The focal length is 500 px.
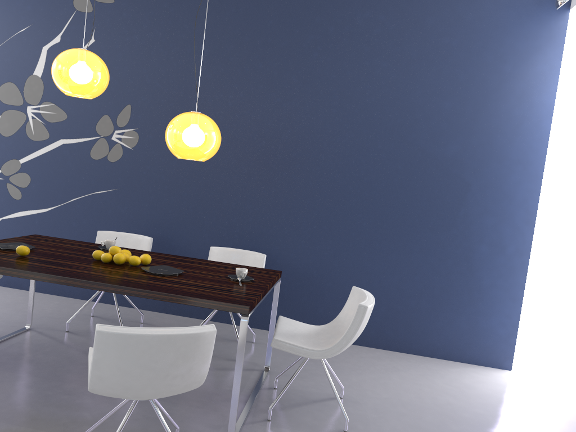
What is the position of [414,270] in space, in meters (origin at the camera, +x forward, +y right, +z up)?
(4.59, 1.17, -0.50)

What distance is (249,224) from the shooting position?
4.78 meters

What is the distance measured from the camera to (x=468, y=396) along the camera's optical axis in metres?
3.81

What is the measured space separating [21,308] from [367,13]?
13.6 ft

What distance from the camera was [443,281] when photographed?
4.56 meters

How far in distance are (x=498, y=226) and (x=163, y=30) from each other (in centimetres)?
362

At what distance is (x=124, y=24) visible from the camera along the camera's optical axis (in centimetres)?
484

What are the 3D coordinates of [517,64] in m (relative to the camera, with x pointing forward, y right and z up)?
(4.35, 2.00, 1.32)

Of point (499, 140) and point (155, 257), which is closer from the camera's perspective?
point (155, 257)

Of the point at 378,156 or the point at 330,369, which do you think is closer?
the point at 330,369

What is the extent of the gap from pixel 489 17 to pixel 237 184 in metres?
2.70

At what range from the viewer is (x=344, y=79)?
4.57m

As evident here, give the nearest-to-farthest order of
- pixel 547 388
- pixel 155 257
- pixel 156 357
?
pixel 156 357
pixel 155 257
pixel 547 388

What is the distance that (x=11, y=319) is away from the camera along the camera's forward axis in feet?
14.0

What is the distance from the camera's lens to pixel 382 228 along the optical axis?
15.1ft

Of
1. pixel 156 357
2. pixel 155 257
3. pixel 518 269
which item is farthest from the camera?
pixel 518 269

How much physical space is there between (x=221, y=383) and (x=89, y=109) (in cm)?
305

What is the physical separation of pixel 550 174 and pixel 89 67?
4037 millimetres

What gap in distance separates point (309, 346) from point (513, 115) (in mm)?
2825

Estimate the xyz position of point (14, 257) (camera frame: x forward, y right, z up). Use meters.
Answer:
(3.15, -1.72, -0.26)

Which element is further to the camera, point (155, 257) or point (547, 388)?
point (547, 388)

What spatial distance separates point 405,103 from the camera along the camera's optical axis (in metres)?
4.51

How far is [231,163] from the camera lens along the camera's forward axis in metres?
4.77
